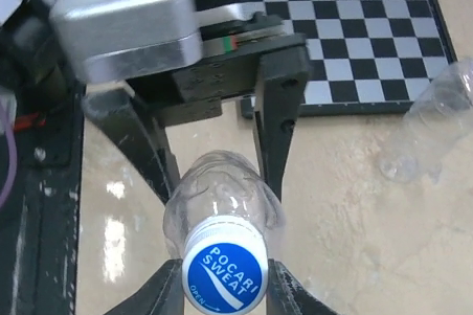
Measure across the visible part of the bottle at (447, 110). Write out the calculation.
True span ~ 6.1 cm
Endpoints: (425, 91), (471, 131)
Span in pixels = sqrt((471 - 425)**2 + (131 - 91)**2) = 61 px
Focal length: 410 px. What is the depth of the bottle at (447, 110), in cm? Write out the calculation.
Depth = focal length * true span / span in pixels = 410 * 6.1 / 61 = 41.0 cm
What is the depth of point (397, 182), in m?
0.529
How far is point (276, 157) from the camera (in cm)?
22.5
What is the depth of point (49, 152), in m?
0.503
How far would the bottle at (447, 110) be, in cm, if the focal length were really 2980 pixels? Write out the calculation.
Depth = focal length * true span / span in pixels = 2980 * 6.1 / 61 = 298.0 cm
